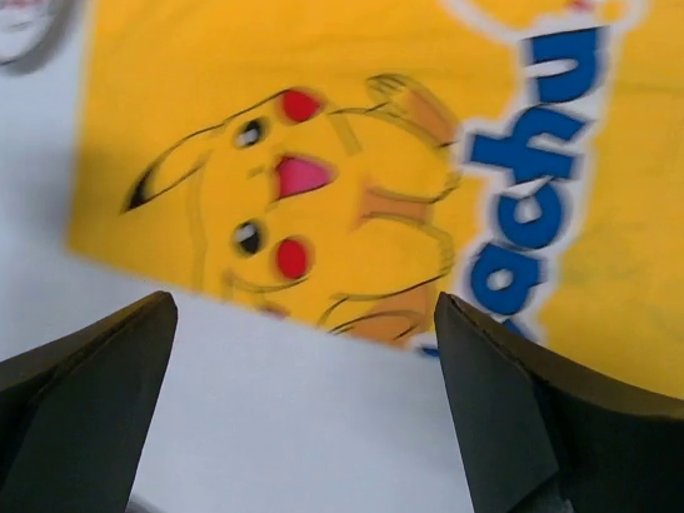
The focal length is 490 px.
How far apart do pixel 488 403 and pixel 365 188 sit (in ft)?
0.899

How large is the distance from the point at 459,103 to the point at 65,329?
1.494 ft

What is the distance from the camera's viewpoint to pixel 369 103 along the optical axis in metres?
0.362

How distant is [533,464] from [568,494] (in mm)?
11

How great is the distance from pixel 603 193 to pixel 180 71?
35.5 centimetres

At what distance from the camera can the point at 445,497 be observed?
0.352 meters

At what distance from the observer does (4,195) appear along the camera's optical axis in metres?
0.548

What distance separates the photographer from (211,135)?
42.1 cm

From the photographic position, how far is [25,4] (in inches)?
20.15

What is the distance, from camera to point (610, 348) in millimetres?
305

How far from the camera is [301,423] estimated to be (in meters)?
0.398

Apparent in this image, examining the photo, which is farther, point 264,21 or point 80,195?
point 80,195

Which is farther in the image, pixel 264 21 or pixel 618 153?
pixel 264 21

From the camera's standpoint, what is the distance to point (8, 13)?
20.66 inches

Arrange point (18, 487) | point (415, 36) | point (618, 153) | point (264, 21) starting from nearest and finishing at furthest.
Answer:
point (18, 487), point (618, 153), point (415, 36), point (264, 21)

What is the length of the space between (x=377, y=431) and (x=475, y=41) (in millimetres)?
287

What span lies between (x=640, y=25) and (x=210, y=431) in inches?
17.38

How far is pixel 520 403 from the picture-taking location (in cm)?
8.8

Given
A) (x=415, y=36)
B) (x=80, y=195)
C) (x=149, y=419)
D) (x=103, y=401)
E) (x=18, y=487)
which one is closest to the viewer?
(x=18, y=487)

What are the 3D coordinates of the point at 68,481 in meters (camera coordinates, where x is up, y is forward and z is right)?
(-0.041, 0.087, -0.050)

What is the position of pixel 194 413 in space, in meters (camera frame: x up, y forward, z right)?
(-0.143, 0.444, -0.135)

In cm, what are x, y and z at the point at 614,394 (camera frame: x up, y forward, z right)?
(-2.1, 7.7, 4.2)

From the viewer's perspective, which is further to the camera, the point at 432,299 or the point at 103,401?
the point at 432,299
